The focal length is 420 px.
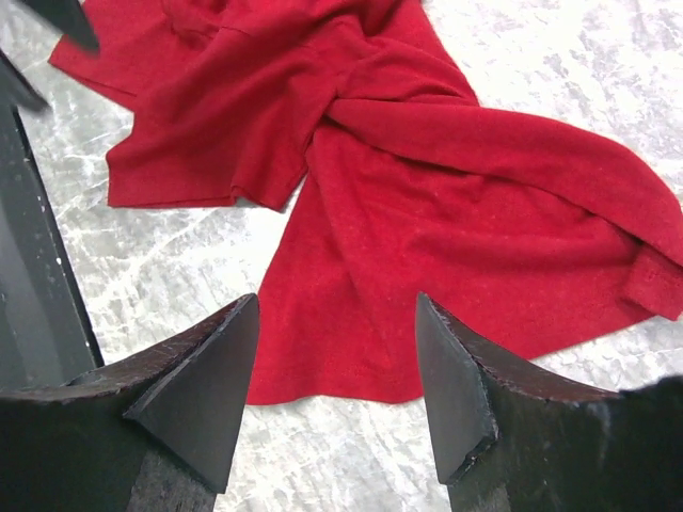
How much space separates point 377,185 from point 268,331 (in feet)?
0.428

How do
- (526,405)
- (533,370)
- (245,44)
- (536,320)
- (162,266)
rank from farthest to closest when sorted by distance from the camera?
(162,266)
(245,44)
(536,320)
(533,370)
(526,405)

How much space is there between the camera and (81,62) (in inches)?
14.95

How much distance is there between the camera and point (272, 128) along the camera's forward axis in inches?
12.74

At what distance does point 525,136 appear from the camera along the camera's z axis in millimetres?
276

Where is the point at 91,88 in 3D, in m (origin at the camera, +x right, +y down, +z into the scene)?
(-0.235, -0.151, 0.377)

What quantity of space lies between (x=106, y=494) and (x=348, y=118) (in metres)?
0.271

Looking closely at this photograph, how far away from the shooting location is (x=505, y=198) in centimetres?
29.6

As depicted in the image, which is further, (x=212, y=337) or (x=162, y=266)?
(x=162, y=266)

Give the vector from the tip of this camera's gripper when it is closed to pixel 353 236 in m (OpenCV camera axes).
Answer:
(0.008, -0.030, 0.135)

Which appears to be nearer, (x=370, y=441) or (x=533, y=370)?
(x=533, y=370)

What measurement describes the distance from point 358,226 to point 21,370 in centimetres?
31.9

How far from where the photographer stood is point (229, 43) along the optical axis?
307mm

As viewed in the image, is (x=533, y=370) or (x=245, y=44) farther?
(x=245, y=44)

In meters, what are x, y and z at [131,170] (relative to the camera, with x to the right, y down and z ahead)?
(-0.185, -0.071, 0.353)

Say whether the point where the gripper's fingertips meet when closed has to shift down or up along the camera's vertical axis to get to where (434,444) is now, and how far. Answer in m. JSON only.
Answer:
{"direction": "down", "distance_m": 0.033}

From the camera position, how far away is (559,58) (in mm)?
302

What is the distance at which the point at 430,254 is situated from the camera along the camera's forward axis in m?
0.289

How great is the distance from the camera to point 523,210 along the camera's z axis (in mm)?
293

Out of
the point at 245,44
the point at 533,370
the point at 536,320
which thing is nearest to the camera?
the point at 533,370

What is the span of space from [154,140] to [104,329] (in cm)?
16.4

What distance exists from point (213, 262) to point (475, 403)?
29.4cm

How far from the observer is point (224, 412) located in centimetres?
11.0

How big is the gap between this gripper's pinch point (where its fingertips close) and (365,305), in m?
0.143

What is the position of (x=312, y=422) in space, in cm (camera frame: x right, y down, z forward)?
(-2.8, 12.5, 30.9)

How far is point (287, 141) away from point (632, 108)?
0.815 feet

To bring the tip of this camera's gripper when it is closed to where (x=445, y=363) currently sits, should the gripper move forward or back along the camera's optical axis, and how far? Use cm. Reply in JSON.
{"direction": "back", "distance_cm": 5.0}
